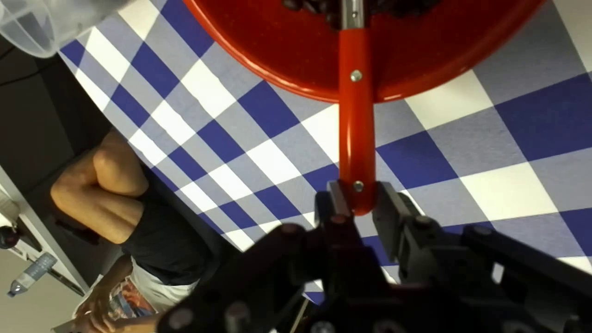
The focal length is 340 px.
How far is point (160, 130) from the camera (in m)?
0.371
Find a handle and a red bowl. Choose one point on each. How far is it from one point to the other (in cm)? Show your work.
Handle: pixel (356, 91), depth: about 15.4 cm
Red bowl: pixel (428, 46), depth: about 15.4 cm
Difference in the image plane: about 3.8 cm
Depth difference = 15.4 - 15.4 = 0.0 cm
Distance = sqrt(difference in the image plane^2 + depth difference^2) = sqrt(3.8^2 + 0.0^2) = 3.8 cm
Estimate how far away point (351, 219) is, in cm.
12.8
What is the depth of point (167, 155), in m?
0.399
